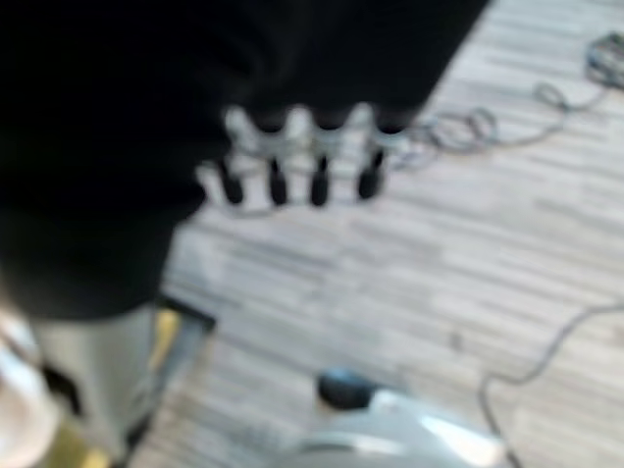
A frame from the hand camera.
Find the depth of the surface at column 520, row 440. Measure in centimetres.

Somewhere near 54 centimetres.

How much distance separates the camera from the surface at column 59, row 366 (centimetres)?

10 centimetres from the camera.

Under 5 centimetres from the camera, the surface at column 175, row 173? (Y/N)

N

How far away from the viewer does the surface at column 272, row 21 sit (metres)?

Around 0.06 metres.

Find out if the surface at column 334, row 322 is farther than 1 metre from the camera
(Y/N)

N

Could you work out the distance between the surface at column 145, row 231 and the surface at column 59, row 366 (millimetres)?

Somewhere around 71 millimetres.

